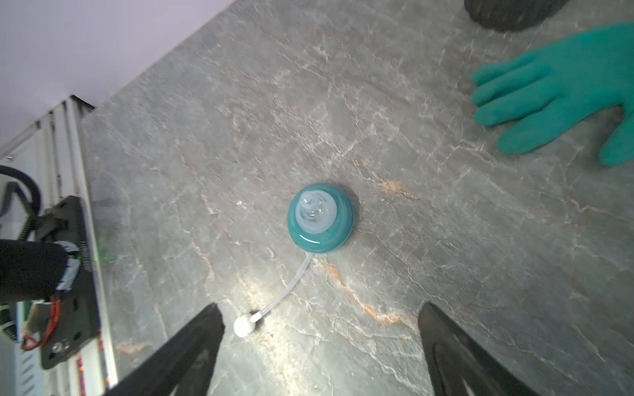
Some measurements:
How far is the teal nipple collar near (320, 211) beyond where the jaws currently end, along the gripper axis? Roughly 0.111 meters.
Please say distance from gripper finger tip until the teal glove. About 0.291 meters.
